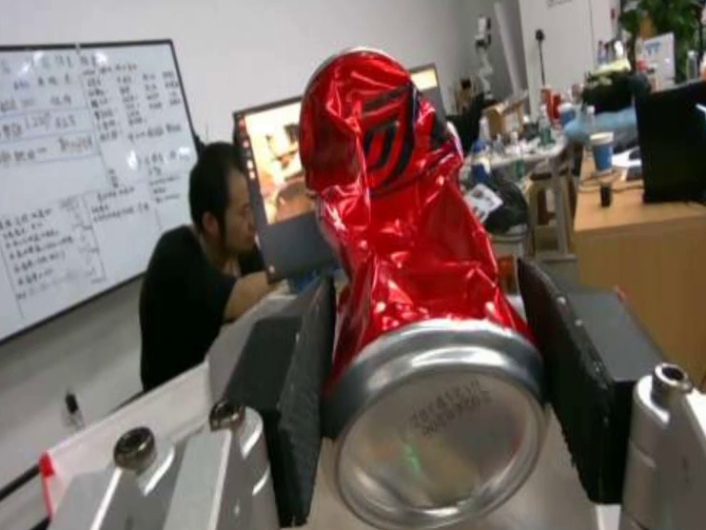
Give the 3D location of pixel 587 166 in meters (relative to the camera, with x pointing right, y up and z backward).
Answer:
(0.997, 0.312, -1.900)

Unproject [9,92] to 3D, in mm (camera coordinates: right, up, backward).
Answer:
(-1515, 573, -2162)

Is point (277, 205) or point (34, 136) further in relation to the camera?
point (34, 136)

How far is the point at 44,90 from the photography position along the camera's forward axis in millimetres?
2270

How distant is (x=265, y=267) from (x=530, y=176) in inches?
62.50

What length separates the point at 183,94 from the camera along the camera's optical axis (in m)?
2.874

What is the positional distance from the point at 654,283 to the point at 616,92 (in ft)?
4.295

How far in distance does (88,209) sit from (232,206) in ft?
4.173

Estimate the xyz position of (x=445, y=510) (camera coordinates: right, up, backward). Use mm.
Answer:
(23, -45, -113)

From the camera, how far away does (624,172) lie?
165.5 centimetres

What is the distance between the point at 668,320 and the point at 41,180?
2552 millimetres

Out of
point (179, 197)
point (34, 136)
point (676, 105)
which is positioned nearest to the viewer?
point (676, 105)

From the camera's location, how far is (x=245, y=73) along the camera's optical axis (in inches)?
132.25

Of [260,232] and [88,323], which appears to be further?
[88,323]

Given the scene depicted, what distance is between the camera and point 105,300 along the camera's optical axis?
2.569m

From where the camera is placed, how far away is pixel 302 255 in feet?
4.520

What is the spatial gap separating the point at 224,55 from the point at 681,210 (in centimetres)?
285.3

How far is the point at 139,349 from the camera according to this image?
2720 millimetres

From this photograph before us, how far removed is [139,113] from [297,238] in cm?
172.1

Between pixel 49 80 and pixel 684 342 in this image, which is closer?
pixel 684 342

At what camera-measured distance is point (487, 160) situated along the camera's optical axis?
89.47 inches

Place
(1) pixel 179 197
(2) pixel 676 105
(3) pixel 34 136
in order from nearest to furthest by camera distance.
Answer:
1. (2) pixel 676 105
2. (3) pixel 34 136
3. (1) pixel 179 197

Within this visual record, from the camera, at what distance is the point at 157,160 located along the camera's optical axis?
8.882ft
